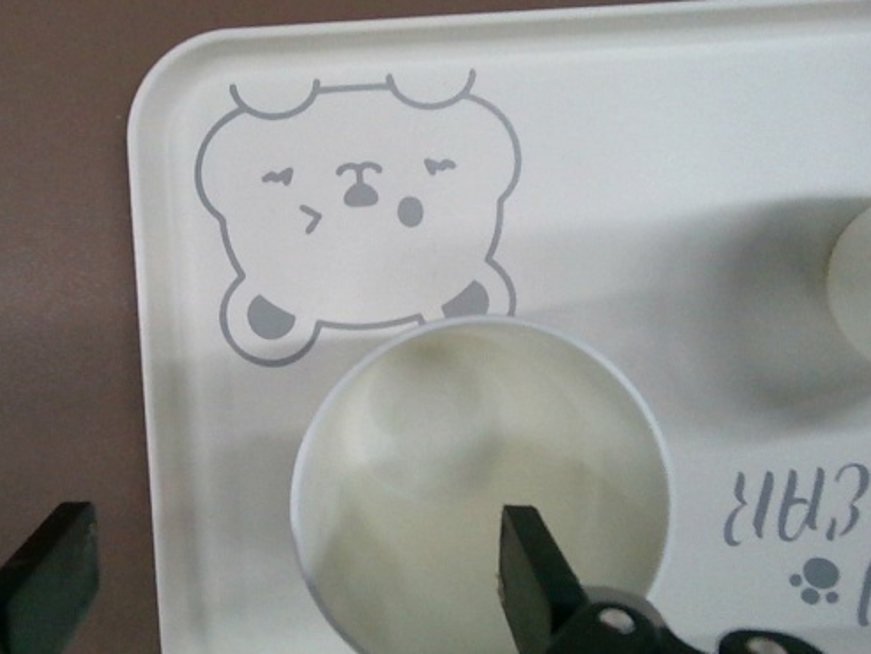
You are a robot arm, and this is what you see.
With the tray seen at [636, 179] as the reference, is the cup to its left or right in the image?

Right

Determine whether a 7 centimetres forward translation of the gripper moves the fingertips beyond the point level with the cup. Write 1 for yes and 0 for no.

1

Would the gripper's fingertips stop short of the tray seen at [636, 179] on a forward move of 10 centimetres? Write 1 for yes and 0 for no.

0

